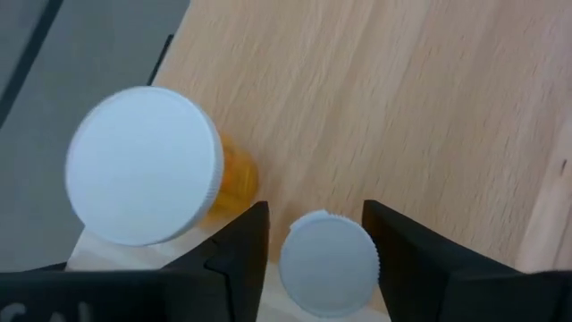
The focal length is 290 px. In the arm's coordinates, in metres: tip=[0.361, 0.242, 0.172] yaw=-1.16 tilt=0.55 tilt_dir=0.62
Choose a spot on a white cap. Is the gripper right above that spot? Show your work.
White cap: at (328, 263)
Going straight down, the gripper lands at: (315, 214)
Offset right in the picture: about 0.004 m
Offset up in the picture: about -0.014 m
Picture right, in the arm's axes = (cos(yaw), sin(yaw)) = (cos(-1.16), sin(-1.16)) = (0.399, -0.917)
Picture up, in the arm's axes = (-sin(yaw), cos(yaw)) = (0.917, 0.399)
Move = offset right * picture right + offset up * picture up = 0.004 * (0.399, -0.917) + (-0.014) * (0.917, 0.399) = (-0.011, -0.009) m
New position = tip + move = (0.361, 0.242) + (-0.011, -0.009) = (0.350, 0.233) m
Distance to move = sqrt((-0.011)^2 + (-0.009)^2) = 0.014 m
Lined up (within 0.02 m)? 0.014 < 0.02, so yes
